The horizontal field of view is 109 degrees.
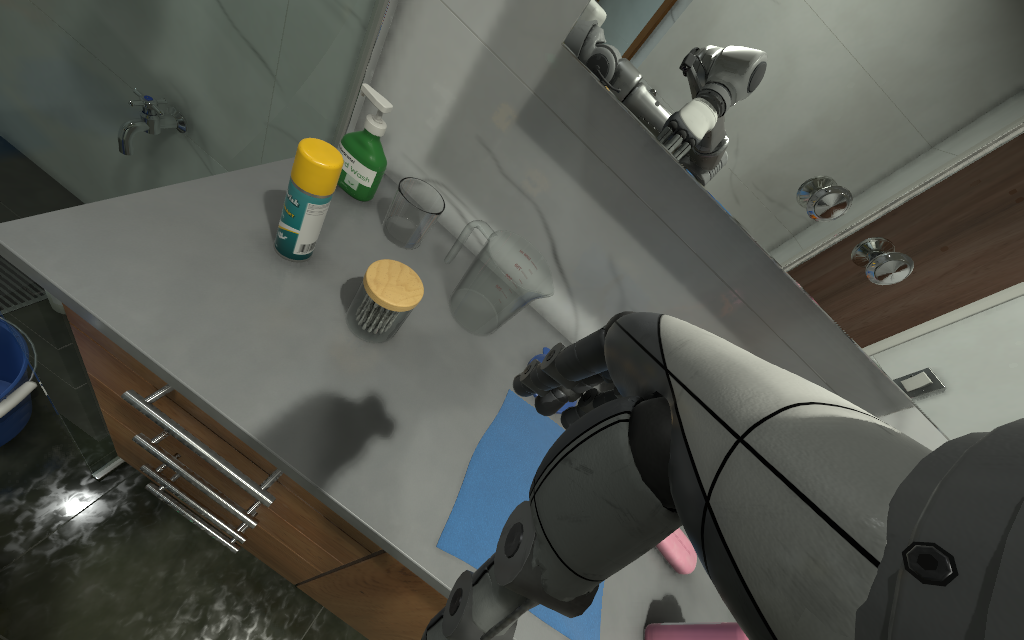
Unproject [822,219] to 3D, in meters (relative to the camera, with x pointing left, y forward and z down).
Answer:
(-0.301, 0.356, -0.097)

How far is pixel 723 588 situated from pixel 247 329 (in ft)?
1.62

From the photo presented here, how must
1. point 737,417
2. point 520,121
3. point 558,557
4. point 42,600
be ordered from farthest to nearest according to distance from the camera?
point 42,600
point 520,121
point 558,557
point 737,417

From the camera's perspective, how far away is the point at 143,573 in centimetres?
85.5

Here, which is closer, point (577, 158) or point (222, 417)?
point (222, 417)

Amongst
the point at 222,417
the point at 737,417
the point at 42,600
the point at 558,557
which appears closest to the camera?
the point at 737,417

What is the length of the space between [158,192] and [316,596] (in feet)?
2.94

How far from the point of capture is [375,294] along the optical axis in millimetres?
431

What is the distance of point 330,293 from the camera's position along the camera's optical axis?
0.51 metres

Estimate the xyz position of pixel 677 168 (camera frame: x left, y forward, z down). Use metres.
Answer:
(-0.242, 0.536, -0.221)

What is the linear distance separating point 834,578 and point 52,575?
53.58 inches

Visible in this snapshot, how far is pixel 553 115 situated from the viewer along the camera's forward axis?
0.56 m

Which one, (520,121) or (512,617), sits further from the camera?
(520,121)

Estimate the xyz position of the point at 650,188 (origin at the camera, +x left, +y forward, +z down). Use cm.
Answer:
(-21.3, 56.3, -20.2)

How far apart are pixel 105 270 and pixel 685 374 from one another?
538 mm

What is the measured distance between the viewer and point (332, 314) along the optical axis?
0.49m

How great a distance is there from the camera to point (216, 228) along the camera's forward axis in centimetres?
46.1

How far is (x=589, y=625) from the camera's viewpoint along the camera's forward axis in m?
0.46

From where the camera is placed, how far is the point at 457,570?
16.08 inches

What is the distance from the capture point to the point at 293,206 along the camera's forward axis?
434mm

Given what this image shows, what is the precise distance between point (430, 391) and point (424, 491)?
130 mm

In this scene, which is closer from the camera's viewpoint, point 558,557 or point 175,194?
point 558,557
